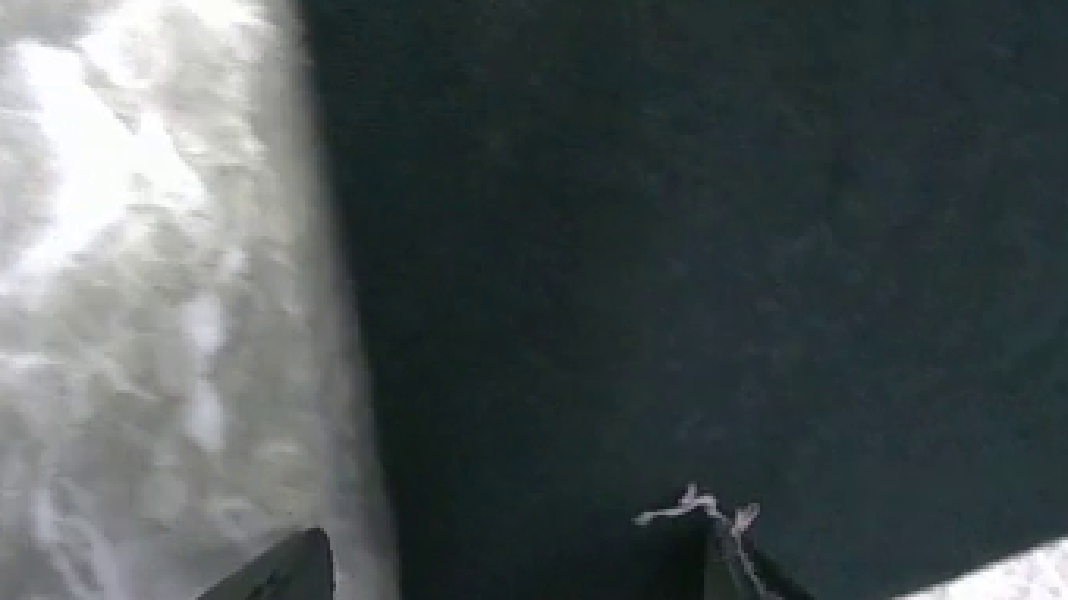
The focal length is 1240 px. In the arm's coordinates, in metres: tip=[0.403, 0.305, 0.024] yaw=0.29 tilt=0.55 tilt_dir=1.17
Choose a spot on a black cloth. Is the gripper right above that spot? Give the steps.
Black cloth: at (925, 105)
Spot straight below the gripper: (491, 527)
Offset right in the image ~ 0.056 m
Offset up in the image ~ 0.049 m
Image right, in the arm's axes = (cos(yaw), sin(yaw)) = (cos(0.29), sin(0.29)) = (0.958, 0.286)
Image up, in the arm's axes = (-sin(yaw), cos(yaw)) = (-0.286, 0.958)
Move = offset right * image right + offset up * image up = 0.056 * (0.958, 0.286) + 0.049 * (-0.286, 0.958) = (0.040, 0.063) m
New position = tip + move = (0.403, 0.305) + (0.040, 0.063) = (0.443, 0.368) m
Distance to move = sqrt(0.040**2 + 0.063**2) = 0.075 m
Lined up (within 0.02 m)? 0.075 >= 0.02, so no
